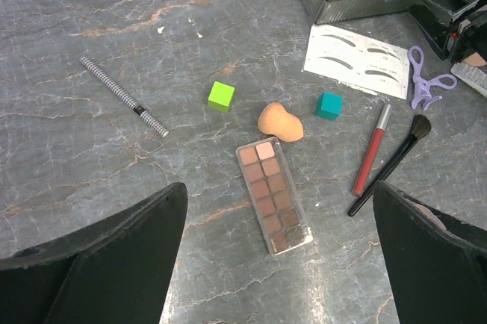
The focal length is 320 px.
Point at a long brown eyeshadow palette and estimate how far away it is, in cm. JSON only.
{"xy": [276, 202], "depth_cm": 37.2}
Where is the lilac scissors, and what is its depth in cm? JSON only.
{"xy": [423, 83], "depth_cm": 44.6}
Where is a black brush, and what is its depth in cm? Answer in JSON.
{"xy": [421, 126], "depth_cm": 43.4}
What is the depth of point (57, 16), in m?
0.374
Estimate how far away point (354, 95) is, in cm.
43.4
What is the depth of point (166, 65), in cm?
38.8
